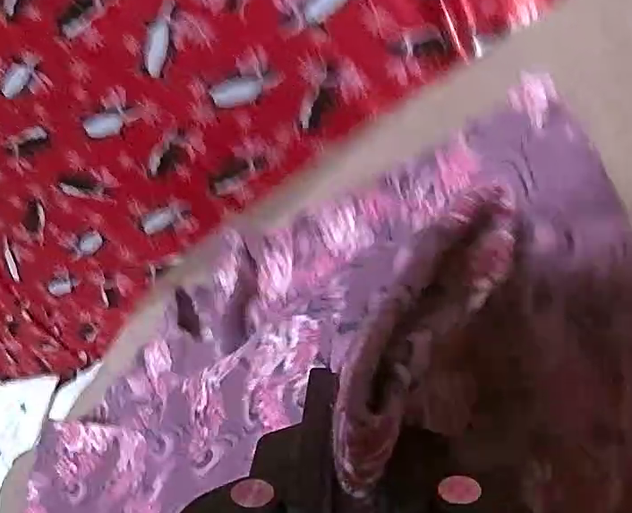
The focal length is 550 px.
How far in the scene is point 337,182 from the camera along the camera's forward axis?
30.9 cm

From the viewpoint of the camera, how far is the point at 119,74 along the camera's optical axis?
0.352 m

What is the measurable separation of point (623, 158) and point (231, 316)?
19.8cm

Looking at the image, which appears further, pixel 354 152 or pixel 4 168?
pixel 4 168

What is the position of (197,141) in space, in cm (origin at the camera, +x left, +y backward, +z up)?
(8.7, -38.9, 8.3)

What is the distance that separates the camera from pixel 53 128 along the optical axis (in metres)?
0.385

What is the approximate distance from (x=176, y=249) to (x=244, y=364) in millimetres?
246

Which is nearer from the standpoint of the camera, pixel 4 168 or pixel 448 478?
pixel 448 478

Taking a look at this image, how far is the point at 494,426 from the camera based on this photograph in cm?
14.6

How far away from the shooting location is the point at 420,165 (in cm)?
24.1

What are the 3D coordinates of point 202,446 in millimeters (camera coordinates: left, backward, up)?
(51, -234, -85)

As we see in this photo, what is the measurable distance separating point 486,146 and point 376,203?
69 mm

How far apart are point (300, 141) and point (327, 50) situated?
7.4 cm

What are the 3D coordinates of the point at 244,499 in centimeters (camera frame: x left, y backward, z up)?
(1.1, -7.7, -3.7)

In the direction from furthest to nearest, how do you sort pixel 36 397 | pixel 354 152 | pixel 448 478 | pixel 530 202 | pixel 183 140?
pixel 36 397 > pixel 183 140 > pixel 354 152 > pixel 530 202 > pixel 448 478

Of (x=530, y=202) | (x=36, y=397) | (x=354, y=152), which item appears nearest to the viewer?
(x=530, y=202)

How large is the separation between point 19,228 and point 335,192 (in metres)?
0.330

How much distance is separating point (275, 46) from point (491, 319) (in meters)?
0.244

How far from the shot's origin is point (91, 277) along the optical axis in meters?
0.501

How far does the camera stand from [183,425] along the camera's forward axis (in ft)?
0.849

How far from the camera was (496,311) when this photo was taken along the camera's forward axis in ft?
0.531

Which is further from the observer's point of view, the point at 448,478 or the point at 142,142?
the point at 142,142

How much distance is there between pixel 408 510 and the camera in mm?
77
